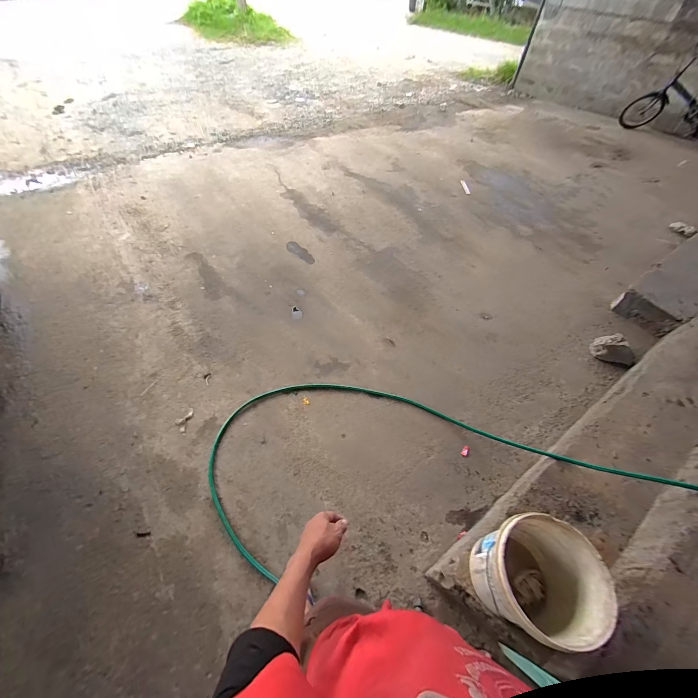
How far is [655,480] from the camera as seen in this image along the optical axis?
48.55 inches

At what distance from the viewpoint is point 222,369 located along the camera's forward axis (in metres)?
1.89

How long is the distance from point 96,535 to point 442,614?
60.24 inches

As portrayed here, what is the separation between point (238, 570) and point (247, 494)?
29.2 cm

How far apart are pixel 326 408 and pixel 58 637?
1355 millimetres

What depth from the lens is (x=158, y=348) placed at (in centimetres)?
202.0

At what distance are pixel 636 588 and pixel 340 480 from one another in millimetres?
1104

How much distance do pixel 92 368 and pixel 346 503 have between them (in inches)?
70.29

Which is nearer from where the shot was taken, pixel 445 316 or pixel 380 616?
pixel 380 616

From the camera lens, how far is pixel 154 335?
6.904 feet

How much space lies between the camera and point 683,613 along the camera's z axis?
2.944 feet

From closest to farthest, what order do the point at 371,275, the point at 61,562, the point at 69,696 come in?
the point at 69,696 < the point at 61,562 < the point at 371,275

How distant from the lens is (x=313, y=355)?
198.0 cm

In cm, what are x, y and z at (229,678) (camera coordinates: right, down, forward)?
(-12.5, 34.2, 31.3)

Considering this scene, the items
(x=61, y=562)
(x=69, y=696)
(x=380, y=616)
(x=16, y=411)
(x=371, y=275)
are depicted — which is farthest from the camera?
(x=371, y=275)

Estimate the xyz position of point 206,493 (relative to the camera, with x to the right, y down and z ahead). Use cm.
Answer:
(-67.9, 69.0, 143.3)

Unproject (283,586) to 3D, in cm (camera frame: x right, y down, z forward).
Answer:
(-9.6, 34.9, 44.3)

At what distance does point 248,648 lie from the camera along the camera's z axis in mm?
345

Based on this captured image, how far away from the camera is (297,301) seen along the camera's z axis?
7.581 ft

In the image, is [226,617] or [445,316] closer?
[226,617]

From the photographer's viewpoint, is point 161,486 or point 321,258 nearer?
point 161,486

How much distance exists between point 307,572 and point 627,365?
2509 millimetres

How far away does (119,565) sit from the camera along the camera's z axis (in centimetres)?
126.6
